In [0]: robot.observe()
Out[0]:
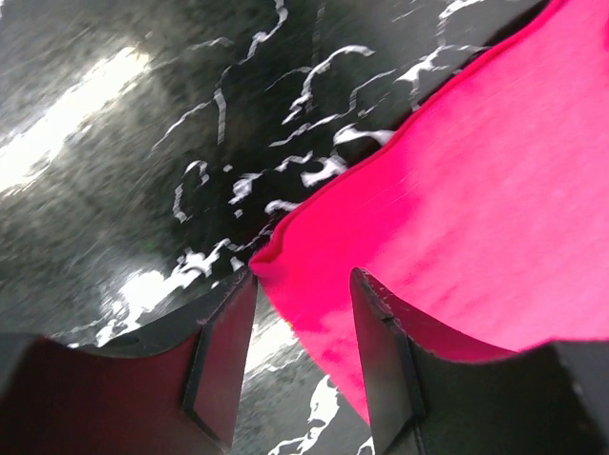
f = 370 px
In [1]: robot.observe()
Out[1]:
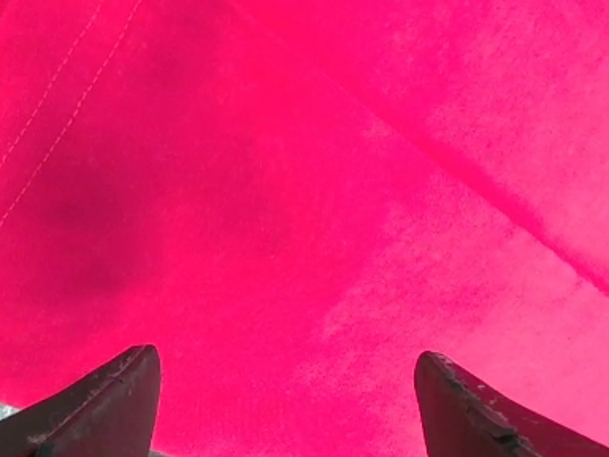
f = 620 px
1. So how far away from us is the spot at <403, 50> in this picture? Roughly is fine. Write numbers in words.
one hundred eighty-one millimetres
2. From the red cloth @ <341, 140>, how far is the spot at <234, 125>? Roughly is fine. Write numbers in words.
thirty-two millimetres
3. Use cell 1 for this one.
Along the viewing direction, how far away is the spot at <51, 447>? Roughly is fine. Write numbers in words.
eighty-two millimetres
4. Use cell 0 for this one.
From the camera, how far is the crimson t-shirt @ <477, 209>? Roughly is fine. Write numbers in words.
one hundred sixty-eight millimetres
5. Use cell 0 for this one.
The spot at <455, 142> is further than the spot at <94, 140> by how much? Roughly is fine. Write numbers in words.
thirty-one millimetres
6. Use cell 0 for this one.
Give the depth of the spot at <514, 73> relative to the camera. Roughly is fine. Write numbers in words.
one hundred fifty millimetres
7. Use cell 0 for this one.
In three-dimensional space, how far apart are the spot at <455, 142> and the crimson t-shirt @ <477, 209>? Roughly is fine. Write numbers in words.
thirty-five millimetres
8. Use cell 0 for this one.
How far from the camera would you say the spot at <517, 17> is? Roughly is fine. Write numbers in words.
one hundred forty-four millimetres
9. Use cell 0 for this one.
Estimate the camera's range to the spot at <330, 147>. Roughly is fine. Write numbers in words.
one hundred forty-three millimetres
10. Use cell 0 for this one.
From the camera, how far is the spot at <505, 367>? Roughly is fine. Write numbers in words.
forty-two millimetres
